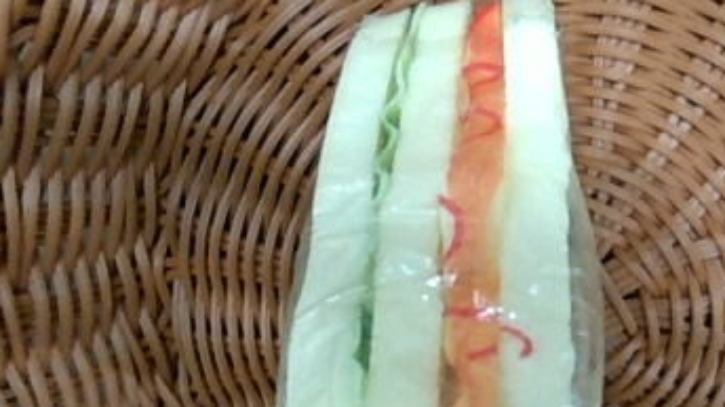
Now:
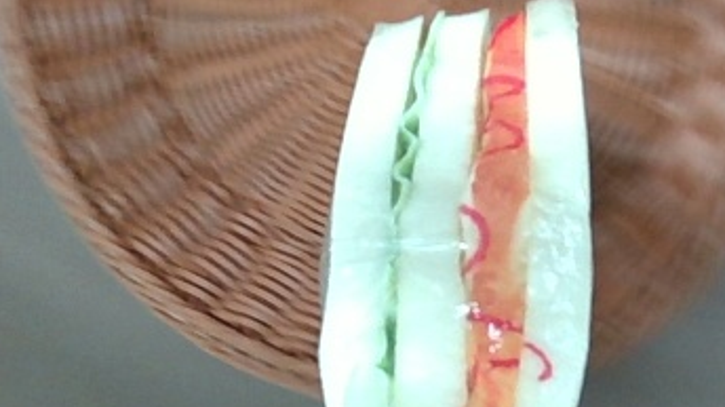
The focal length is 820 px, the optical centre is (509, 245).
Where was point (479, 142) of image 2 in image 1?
moved
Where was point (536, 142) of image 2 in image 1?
moved
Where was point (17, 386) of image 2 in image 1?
out of view
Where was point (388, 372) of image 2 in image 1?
moved
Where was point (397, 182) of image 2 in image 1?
moved
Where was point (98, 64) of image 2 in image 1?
[71, 270]
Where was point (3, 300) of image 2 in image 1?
out of view
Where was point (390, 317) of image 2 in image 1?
moved
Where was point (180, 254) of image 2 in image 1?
out of view
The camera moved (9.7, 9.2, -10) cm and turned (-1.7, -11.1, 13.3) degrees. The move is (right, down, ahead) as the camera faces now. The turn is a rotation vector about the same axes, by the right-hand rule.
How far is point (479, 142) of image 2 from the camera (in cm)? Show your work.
In image 1: it moved, so can't triangulate
Estimated depth ≈ 16.1 cm
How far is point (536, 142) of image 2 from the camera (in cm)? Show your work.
In image 1: it moved, so can't triangulate
Estimated depth ≈ 16.1 cm
